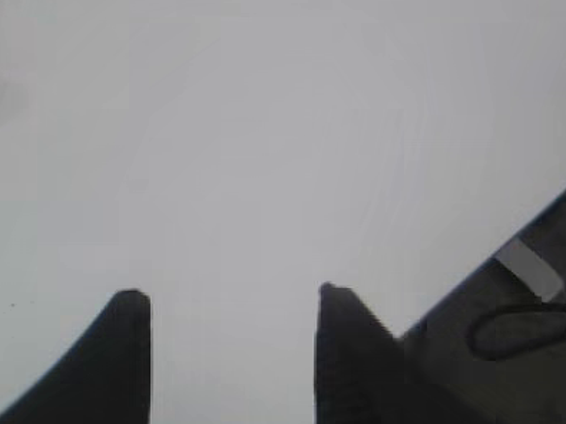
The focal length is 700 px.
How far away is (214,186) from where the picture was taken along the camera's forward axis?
17.20 inches

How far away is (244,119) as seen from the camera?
46.7cm

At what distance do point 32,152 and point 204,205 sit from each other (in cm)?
11.6

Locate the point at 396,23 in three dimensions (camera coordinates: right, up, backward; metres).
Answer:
(0.085, 0.141, -0.528)

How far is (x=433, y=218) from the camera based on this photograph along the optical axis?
44.3 cm

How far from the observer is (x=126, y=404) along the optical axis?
9.6cm

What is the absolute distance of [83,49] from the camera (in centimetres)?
48.5

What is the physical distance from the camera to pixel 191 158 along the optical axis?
0.446m

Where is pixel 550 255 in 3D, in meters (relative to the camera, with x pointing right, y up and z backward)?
(0.507, -0.080, -1.414)

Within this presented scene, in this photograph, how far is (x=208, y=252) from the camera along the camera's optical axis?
16.27 inches

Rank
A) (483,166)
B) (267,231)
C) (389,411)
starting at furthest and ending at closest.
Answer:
1. (483,166)
2. (267,231)
3. (389,411)

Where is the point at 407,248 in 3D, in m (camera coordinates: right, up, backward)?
(0.073, -0.021, -0.430)

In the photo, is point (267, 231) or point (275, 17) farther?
point (275, 17)

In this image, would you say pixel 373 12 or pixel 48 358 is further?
pixel 373 12

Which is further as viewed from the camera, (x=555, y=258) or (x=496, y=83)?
(x=555, y=258)

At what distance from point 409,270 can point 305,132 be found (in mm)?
112

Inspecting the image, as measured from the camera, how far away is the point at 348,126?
0.472m

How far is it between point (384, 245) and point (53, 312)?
0.194m

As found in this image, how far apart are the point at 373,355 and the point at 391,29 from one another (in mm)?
460

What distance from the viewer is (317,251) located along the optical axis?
42.2 centimetres

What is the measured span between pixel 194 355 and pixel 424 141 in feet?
0.684

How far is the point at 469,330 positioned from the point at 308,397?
3.225ft

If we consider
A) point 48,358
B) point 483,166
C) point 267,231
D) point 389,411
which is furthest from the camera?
point 483,166
